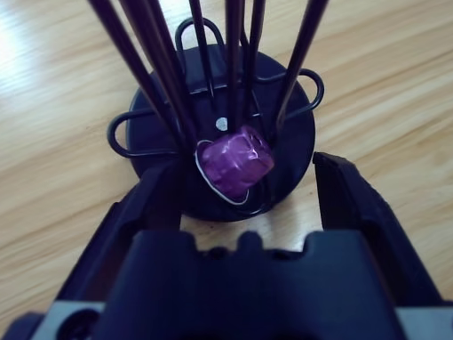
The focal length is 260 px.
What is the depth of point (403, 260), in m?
0.063
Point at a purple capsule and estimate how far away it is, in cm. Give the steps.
Pixel: (234, 162)
Opposite edges: (210, 184), (259, 134)
Apparent size = √((259 - 210)² + (184 - 134)²) = 70 px
True size ≈ 3.3 cm
Distance = focal length × true size / apparent size = 260 × 3.3 / 70 = 12.3 cm
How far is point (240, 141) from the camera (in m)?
0.117
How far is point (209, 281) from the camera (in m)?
0.051
